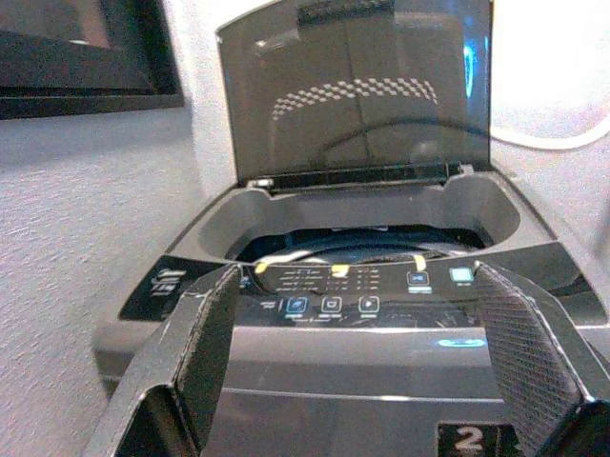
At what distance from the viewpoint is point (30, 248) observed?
48.2cm

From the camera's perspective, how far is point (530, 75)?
67.3cm

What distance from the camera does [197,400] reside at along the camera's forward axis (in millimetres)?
78

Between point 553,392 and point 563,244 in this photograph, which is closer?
point 553,392

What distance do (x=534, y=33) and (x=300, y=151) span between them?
442 millimetres

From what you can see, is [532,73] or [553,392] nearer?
[553,392]

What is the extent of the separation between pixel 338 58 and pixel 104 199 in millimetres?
425

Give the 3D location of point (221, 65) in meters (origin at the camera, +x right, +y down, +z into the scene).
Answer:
(-0.142, -0.274, 0.643)

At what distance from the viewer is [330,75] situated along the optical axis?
0.606m

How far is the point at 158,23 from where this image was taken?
2.434 feet

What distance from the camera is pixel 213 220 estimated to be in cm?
57.7

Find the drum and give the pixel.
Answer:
[361,251]

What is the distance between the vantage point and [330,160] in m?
0.655

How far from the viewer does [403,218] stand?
621 millimetres

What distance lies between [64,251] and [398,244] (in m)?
0.487

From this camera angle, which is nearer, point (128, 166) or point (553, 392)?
point (553, 392)

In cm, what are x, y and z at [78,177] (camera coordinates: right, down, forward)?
(-33.0, -7.6, 55.9)

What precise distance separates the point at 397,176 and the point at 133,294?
1.427ft
